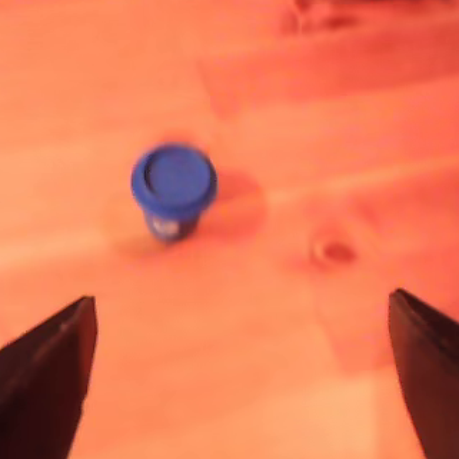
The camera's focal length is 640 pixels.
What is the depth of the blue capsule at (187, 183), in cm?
27.0
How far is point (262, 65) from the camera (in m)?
0.357
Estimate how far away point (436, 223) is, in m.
0.319
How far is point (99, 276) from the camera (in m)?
0.288
